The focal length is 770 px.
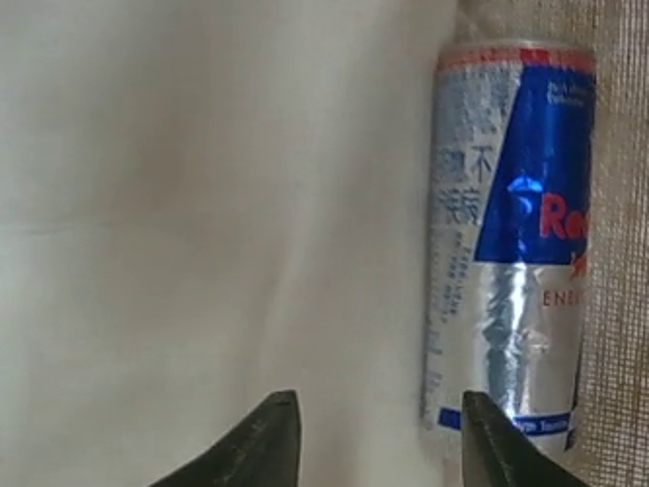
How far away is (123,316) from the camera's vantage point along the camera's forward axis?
0.238 meters

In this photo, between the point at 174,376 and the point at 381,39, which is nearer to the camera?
the point at 174,376

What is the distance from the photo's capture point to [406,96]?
28.2 cm

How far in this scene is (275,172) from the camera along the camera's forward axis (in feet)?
0.853

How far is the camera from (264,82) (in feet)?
0.849

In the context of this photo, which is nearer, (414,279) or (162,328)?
(162,328)

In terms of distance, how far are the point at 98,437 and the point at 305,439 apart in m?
0.068

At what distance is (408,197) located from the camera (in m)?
0.282

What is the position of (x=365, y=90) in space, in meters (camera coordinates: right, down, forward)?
(0.015, -0.053, 0.275)

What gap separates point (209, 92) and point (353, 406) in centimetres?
11.7

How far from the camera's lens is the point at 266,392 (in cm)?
25.8

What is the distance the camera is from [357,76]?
274 millimetres

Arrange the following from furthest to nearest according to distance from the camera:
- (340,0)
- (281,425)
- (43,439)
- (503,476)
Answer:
(340,0) → (43,439) → (281,425) → (503,476)

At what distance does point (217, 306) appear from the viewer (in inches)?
9.87

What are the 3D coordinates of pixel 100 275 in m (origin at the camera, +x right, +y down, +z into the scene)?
(-0.066, 0.010, 0.235)

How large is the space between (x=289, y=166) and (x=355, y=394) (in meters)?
0.083

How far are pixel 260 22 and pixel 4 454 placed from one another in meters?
0.153

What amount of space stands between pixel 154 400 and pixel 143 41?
10.9 centimetres

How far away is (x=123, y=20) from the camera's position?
0.240 metres

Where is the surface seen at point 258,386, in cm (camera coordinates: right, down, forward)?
(-2.2, 4.8, 25.6)

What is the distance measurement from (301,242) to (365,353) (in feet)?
0.153

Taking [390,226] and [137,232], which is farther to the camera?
[390,226]

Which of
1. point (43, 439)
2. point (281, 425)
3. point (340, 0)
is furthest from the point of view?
point (340, 0)
